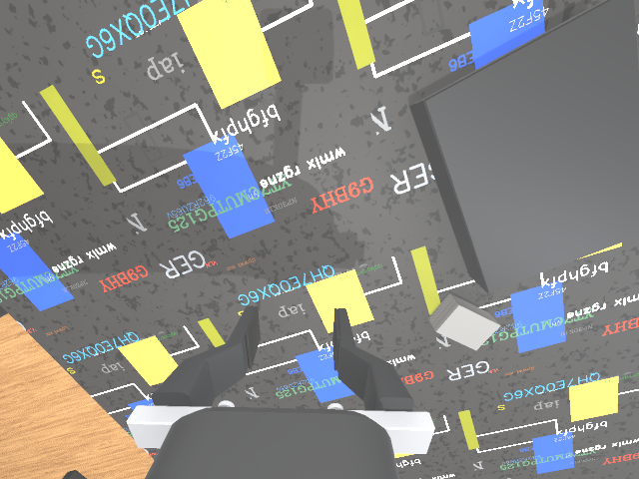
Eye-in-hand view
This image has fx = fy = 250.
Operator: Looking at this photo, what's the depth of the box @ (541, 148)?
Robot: 5.4 inches
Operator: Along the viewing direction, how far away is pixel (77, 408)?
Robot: 52.6 inches
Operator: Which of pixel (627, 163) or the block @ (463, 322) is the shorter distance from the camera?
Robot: pixel (627, 163)
